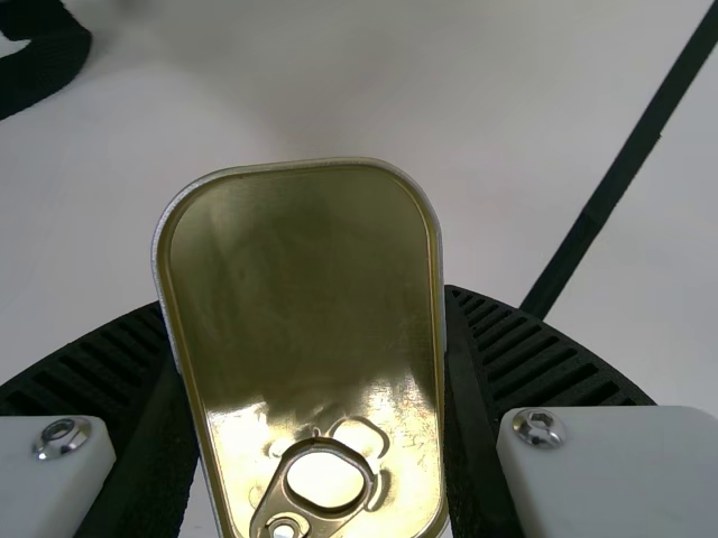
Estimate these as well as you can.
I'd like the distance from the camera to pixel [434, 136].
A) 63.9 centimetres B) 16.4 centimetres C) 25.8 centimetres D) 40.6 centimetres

C

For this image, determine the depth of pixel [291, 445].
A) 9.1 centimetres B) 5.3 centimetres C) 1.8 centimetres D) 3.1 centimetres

A

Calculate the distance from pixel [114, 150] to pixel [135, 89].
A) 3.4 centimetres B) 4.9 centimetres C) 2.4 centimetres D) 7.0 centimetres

A

